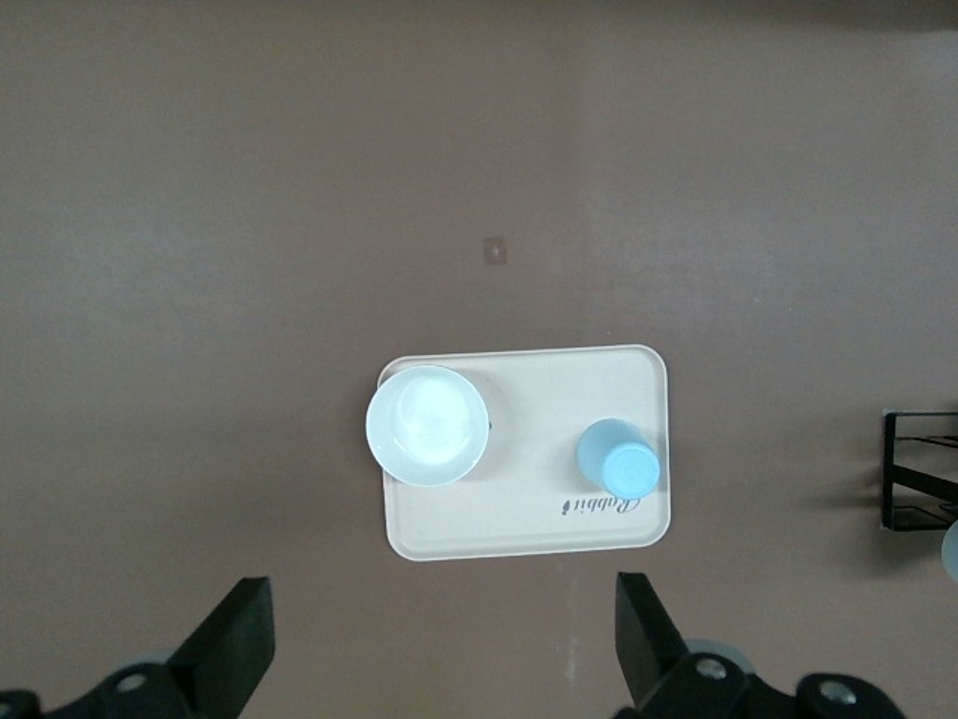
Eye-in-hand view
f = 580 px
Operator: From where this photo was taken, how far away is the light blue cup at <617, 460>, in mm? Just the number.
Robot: 540
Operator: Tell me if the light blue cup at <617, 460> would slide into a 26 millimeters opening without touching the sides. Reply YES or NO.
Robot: NO
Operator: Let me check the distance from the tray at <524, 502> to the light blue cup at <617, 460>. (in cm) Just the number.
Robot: 13.2
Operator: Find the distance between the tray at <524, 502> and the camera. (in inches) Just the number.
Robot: 24.7
